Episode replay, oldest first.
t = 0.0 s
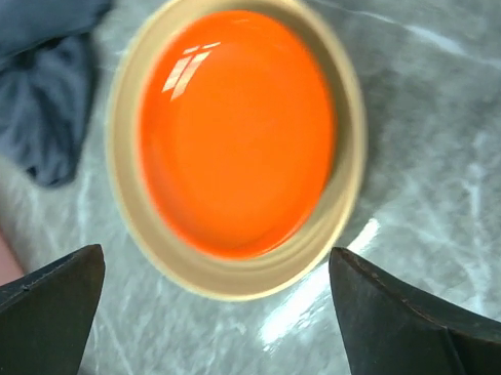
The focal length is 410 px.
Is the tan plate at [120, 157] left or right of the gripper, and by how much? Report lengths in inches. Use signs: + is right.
-3.2
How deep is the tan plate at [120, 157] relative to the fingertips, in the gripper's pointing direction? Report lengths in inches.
5.9
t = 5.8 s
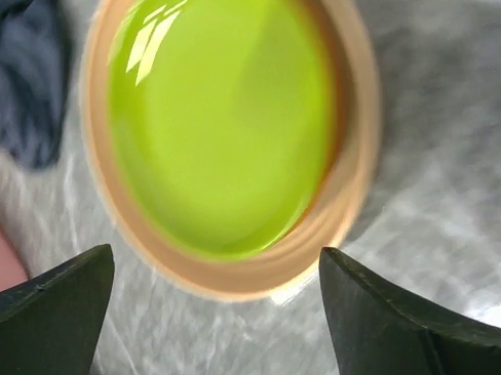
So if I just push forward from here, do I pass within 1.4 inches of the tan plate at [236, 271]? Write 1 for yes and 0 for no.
0
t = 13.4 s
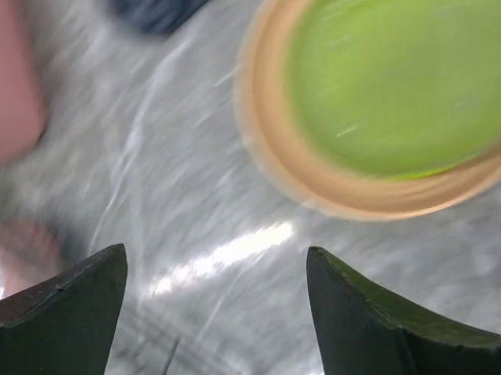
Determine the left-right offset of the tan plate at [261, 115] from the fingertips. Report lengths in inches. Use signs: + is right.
+1.2
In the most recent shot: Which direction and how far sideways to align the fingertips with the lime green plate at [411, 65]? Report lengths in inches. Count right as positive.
+4.7
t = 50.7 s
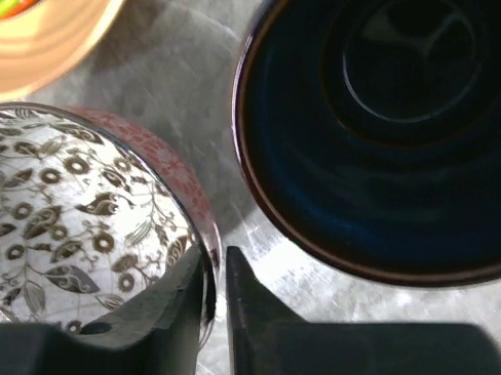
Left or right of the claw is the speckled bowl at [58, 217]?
left
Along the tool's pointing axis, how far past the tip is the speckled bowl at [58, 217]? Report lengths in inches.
1.5
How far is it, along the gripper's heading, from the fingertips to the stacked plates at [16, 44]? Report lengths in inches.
3.0
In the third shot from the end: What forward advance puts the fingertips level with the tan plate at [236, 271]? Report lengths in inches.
1.7
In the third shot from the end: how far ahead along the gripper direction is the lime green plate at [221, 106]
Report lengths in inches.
3.5
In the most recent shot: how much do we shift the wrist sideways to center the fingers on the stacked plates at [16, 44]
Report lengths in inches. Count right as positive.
-3.3
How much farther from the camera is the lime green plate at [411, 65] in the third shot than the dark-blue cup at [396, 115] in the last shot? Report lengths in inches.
5.0
